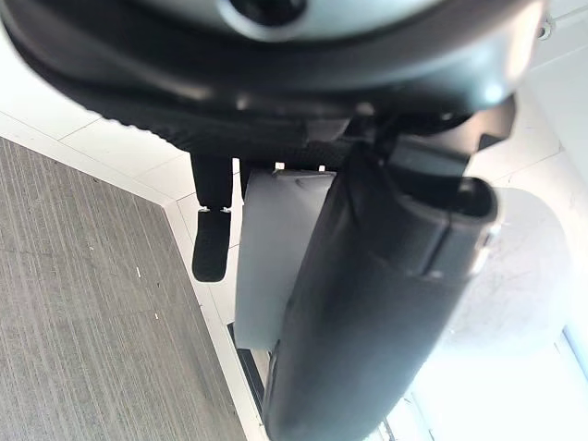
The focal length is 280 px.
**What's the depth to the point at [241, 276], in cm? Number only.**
9.1

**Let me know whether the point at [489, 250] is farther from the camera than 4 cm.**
yes

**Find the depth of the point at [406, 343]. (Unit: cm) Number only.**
5.8

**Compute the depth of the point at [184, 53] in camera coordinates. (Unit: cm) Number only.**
4.4

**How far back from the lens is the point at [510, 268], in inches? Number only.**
3.3

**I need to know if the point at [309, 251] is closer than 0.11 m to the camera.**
yes

